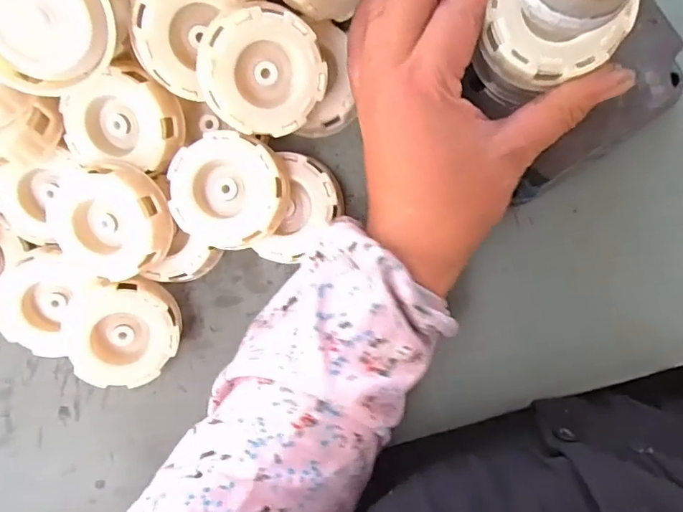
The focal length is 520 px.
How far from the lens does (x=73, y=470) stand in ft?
1.070

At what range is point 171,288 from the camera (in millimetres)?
312

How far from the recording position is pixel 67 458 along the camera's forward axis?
325 mm

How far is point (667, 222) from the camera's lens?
0.290 m

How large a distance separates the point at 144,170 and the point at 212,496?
0.550 ft

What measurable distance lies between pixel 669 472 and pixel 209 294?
24.6 centimetres

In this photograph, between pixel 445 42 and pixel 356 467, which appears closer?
pixel 445 42

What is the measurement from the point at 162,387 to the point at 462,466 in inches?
7.38

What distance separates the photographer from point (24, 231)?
0.992 ft

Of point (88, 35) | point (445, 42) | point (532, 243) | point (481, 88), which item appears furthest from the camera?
point (532, 243)

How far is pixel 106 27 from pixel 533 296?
260mm

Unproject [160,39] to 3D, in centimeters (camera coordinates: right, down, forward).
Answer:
(-8.7, -10.4, 25.0)

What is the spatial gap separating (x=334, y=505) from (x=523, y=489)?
0.090 m

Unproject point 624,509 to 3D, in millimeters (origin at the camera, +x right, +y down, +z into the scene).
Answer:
(104, 93, 192)

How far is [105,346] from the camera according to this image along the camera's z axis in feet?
0.945

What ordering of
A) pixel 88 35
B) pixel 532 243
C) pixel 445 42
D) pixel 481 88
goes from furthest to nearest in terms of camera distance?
pixel 532 243
pixel 481 88
pixel 88 35
pixel 445 42

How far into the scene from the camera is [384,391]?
9.41 inches

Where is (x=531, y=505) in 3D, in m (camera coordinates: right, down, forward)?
(0.073, 0.096, 0.201)

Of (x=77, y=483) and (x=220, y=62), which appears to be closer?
(x=220, y=62)

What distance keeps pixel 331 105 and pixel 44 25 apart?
140mm

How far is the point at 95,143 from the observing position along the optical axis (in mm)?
283

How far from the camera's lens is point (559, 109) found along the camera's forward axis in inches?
9.03
